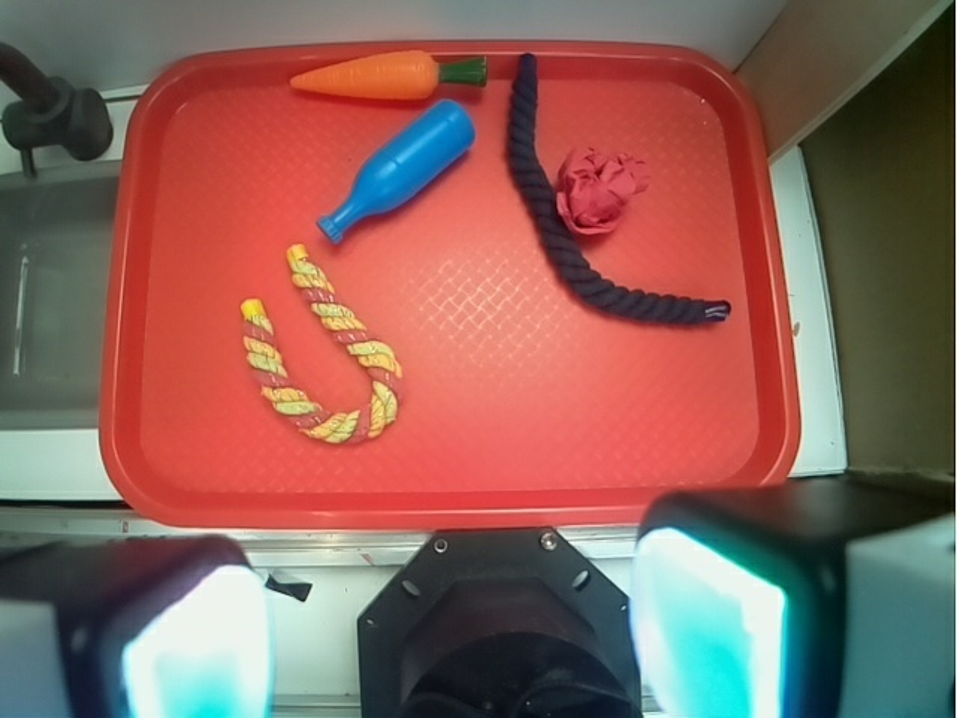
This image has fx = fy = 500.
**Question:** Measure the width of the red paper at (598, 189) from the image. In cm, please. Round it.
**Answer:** ~5 centimeters

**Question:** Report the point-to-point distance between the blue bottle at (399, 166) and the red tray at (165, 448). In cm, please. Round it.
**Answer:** ~22 centimeters

